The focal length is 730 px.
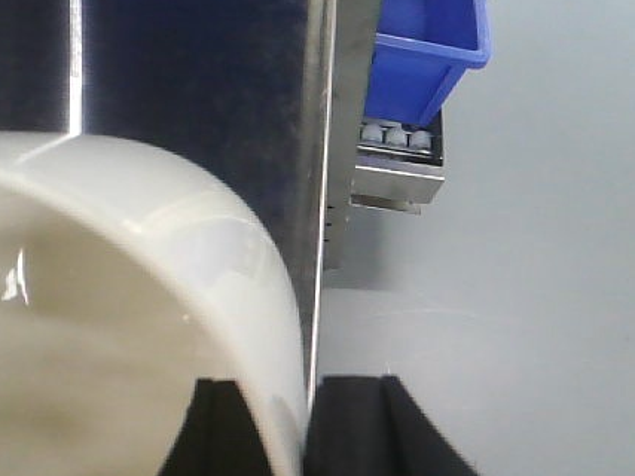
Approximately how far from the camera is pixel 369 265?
1212mm

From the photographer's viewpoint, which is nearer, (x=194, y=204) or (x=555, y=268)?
(x=194, y=204)

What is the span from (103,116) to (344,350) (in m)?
0.83

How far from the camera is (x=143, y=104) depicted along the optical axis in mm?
360

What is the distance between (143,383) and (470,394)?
0.99m

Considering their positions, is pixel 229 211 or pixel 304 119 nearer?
pixel 229 211

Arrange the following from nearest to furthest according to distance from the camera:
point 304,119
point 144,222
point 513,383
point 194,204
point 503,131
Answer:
1. point 144,222
2. point 194,204
3. point 304,119
4. point 513,383
5. point 503,131

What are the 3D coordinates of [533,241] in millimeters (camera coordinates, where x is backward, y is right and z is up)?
(-1237, 358, -6)

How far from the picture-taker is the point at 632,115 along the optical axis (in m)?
1.37

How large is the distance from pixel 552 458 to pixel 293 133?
87.0 centimetres

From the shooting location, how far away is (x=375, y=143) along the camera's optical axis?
1.07 m

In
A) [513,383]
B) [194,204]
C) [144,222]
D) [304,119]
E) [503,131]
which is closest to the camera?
[144,222]

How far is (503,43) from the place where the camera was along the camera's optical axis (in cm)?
145.1

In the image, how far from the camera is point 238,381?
3.98 inches

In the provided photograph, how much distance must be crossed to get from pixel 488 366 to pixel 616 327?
8.49 inches

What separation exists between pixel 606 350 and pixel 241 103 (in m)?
0.95

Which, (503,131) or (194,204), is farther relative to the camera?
(503,131)

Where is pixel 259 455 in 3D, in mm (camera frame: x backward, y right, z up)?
(-93, -7, -28)

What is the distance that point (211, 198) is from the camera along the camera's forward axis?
0.428 ft

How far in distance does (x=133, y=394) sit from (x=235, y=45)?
249mm

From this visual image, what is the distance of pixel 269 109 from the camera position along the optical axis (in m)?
0.36

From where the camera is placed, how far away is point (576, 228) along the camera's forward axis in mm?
1250

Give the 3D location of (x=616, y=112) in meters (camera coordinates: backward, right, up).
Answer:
(-1.371, 0.547, 0.231)
